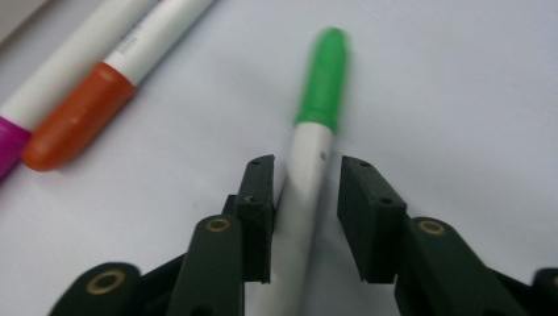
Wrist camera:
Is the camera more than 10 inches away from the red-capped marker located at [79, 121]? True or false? False
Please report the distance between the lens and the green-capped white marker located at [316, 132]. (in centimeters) Around 11 centimeters.
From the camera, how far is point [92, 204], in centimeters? Estimated at 11 centimeters.
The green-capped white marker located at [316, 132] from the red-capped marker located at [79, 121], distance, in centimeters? My estimate is 9 centimeters.
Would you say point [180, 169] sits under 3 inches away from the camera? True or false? False
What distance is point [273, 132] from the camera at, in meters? Estimated at 0.12 meters.
